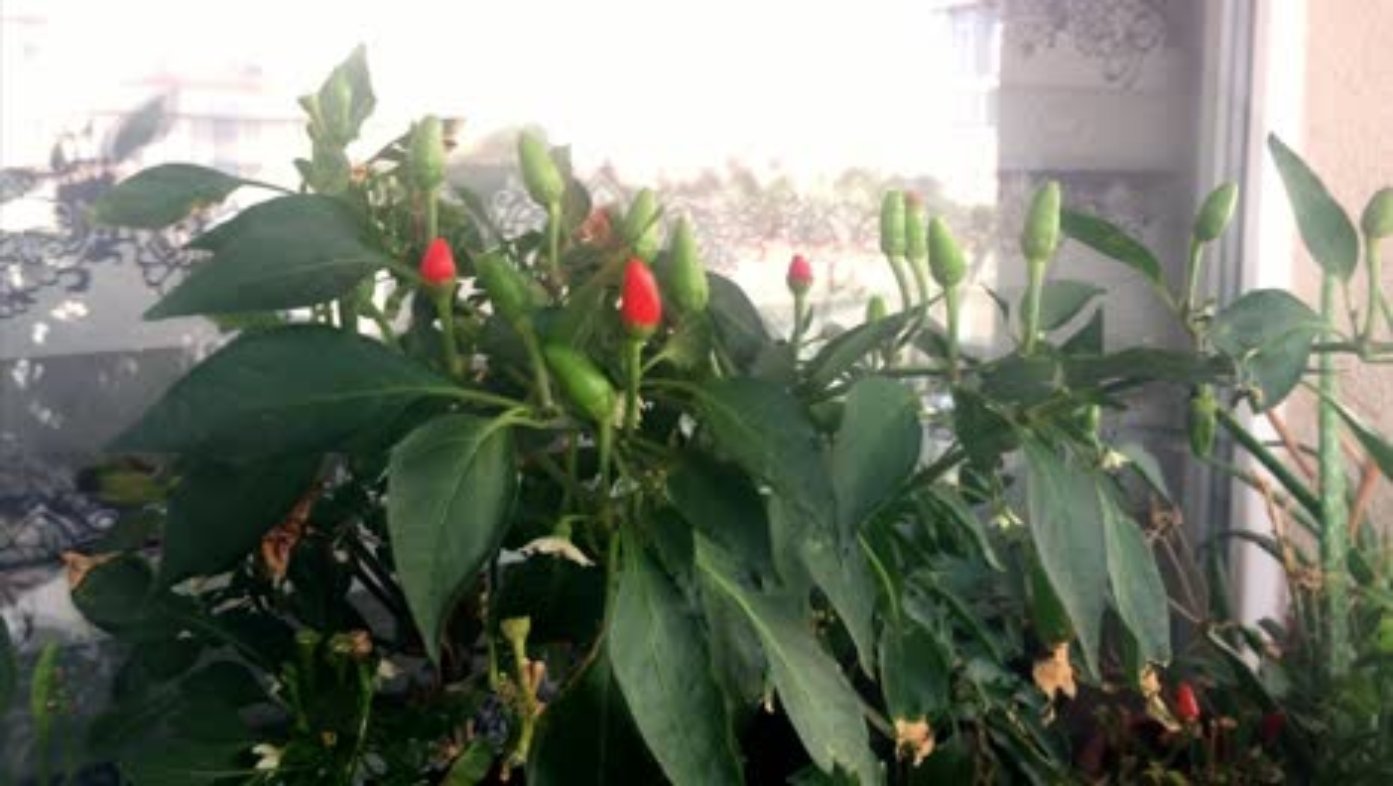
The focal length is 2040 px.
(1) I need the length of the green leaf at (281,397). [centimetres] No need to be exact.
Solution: 7 centimetres
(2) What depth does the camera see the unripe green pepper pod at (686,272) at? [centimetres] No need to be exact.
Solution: 44 centimetres
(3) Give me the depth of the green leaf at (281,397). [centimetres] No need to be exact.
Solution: 41 centimetres
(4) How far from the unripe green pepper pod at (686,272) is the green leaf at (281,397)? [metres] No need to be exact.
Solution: 0.09 metres
